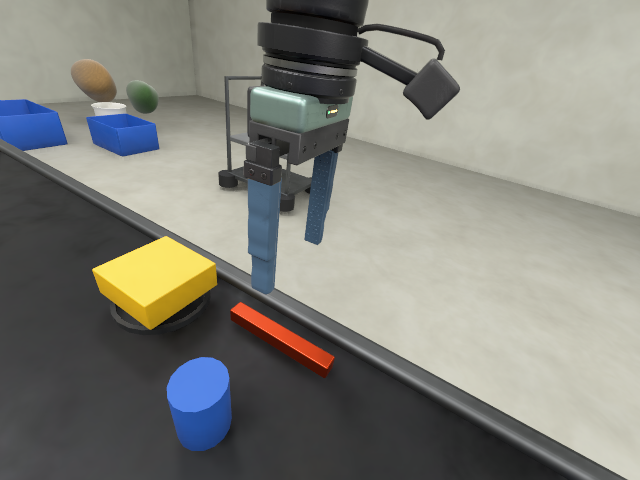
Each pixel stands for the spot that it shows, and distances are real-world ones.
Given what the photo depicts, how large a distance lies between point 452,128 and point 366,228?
2.518 meters

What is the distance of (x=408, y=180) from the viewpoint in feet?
11.041

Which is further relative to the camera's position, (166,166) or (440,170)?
(440,170)

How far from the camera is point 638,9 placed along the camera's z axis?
9.041ft

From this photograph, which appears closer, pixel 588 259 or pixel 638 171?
pixel 588 259

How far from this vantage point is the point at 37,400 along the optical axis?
25.5 cm

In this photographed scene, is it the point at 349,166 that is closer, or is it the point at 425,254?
the point at 425,254

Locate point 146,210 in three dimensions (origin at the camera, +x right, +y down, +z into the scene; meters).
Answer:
(-1.232, -0.210, 2.126)

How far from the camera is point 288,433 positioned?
259 mm

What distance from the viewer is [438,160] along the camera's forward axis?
417.2cm

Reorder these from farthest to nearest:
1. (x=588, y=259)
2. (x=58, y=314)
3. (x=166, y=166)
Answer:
(x=166, y=166) > (x=588, y=259) > (x=58, y=314)

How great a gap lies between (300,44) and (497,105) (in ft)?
14.105

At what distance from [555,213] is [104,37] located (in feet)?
20.676

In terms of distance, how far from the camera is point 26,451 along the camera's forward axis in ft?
0.740

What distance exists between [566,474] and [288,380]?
253 mm

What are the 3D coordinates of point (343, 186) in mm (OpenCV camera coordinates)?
(233, -531, 2971)

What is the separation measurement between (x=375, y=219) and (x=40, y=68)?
4.804m

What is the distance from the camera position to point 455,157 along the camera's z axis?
4.046 metres

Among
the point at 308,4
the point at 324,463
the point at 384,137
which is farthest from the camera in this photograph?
the point at 384,137

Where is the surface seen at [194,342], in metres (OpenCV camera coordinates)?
(-0.135, 0.110, 0.322)

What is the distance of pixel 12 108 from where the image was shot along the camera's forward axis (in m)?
2.961

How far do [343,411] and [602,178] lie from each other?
177.06 inches

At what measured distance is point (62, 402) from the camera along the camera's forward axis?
25.7 centimetres
